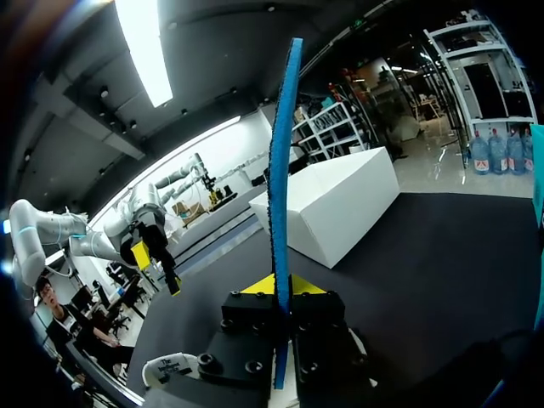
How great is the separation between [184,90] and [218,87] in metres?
0.99

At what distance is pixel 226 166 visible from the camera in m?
4.41

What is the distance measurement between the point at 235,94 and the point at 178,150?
7.448 feet

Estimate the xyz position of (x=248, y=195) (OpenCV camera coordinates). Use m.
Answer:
(-0.399, -0.151, 1.983)

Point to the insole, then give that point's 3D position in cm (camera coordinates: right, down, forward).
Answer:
(280, 170), at (-0.1, -1.6, 7.1)

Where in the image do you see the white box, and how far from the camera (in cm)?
[340, 205], 32.3 cm

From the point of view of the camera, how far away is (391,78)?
10.779ft

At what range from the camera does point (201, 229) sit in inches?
67.04

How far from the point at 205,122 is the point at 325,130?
10.211 ft

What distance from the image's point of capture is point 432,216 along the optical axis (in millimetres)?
280

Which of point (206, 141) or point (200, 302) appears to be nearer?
point (200, 302)

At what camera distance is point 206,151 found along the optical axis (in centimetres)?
421.9

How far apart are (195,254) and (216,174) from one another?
374.4cm

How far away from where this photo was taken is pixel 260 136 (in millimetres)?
4675

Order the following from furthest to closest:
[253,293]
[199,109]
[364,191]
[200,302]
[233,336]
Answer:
[199,109]
[200,302]
[364,191]
[253,293]
[233,336]

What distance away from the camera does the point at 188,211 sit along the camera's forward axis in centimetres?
389.8

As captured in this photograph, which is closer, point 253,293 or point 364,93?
point 253,293

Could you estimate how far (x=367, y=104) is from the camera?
2723 millimetres

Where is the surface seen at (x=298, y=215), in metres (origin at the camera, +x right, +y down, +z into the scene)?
(0.025, 0.010, 0.300)
